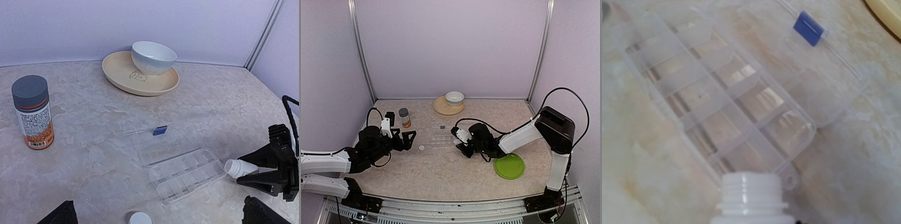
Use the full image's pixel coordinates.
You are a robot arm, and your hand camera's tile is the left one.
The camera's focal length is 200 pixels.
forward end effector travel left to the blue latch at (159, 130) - 25.7 centimeters
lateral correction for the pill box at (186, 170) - 4.9 centimeters to the right
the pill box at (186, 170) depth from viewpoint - 32.4 centimeters
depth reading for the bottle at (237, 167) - 29.6 centimeters
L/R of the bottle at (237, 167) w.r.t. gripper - right
